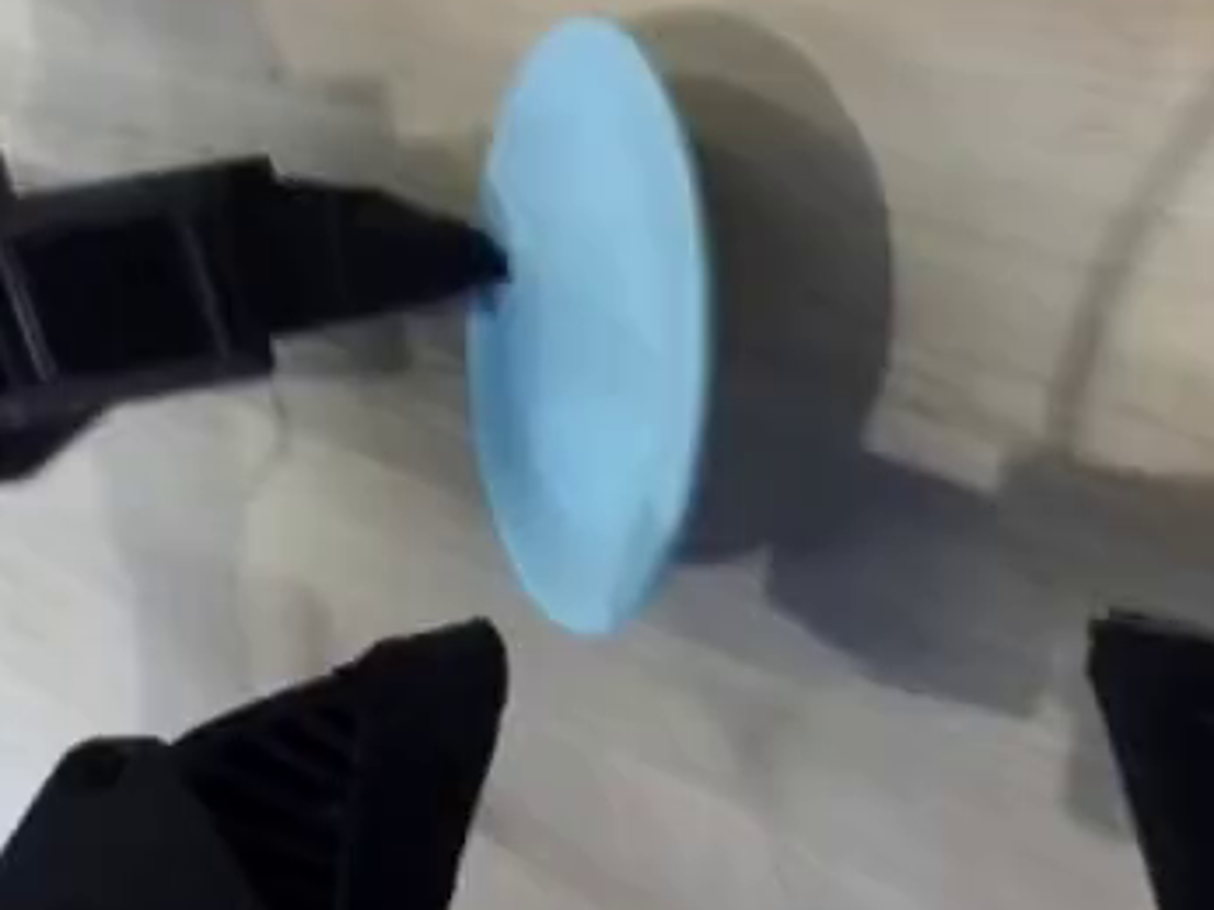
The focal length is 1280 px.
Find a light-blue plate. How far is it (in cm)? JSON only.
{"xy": [589, 334], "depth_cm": 24.6}
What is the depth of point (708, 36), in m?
0.248
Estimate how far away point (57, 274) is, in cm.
22.6
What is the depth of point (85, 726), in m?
0.441
